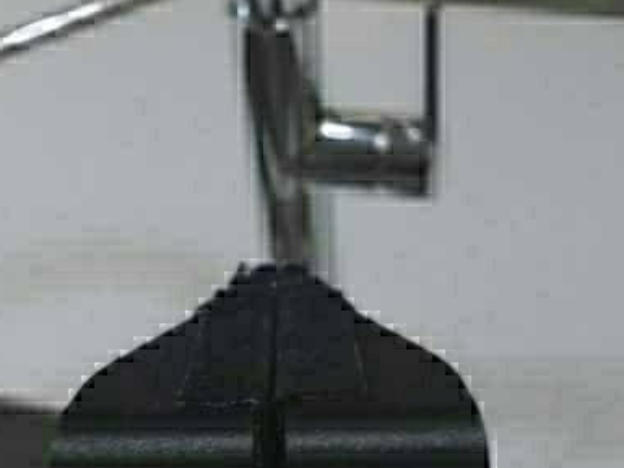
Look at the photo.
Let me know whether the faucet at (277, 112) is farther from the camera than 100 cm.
No

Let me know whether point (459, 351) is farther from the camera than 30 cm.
Yes

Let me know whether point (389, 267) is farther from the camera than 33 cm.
Yes

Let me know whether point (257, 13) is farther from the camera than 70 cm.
No

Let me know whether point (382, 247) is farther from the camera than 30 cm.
Yes

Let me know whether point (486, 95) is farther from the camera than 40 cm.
Yes

